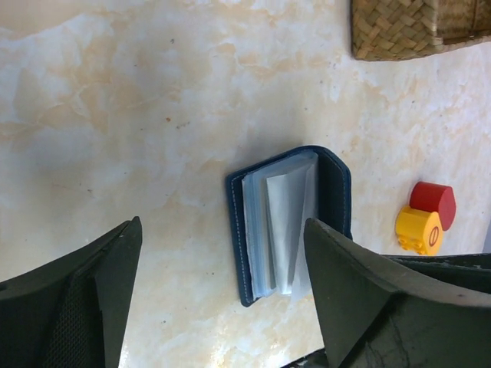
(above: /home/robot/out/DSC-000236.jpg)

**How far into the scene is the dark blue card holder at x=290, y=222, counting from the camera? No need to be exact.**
It's roughly 23 cm from the lens.

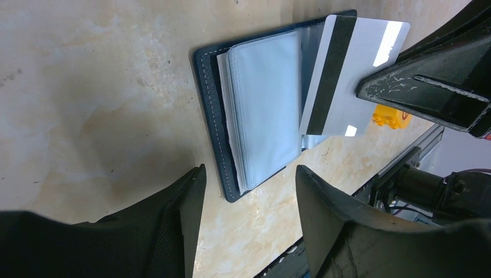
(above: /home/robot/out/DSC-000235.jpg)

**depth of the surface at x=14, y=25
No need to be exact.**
The depth is 8 cm.

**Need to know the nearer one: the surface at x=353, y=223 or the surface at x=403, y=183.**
The surface at x=353, y=223 is in front.

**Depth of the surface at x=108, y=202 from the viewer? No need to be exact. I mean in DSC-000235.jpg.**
The depth is 12 cm.

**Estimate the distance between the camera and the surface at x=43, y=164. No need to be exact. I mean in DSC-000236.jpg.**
It's roughly 14 cm from the lens.

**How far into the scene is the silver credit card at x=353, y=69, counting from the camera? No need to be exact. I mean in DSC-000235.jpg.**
17 cm from the camera.

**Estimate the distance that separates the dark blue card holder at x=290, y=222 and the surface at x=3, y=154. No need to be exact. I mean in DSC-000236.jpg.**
Best guess: 17 cm.

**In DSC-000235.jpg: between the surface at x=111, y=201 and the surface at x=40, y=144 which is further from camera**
The surface at x=111, y=201 sits farther back.

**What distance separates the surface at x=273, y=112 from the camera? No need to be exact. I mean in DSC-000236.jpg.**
23 cm from the camera.

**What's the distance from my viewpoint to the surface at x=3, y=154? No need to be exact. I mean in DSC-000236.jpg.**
It's 13 cm away.

